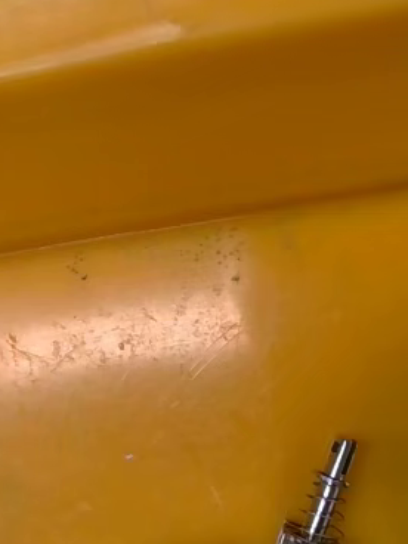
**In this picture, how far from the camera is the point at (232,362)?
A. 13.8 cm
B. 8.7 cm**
A.

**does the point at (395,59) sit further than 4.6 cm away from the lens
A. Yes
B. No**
A.

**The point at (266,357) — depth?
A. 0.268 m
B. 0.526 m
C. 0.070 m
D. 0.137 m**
D.

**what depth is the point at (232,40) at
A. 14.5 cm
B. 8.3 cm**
B.

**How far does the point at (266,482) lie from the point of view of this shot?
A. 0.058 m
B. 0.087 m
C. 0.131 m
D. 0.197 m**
C.

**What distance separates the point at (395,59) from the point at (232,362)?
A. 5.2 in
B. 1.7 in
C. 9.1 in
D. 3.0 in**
D.

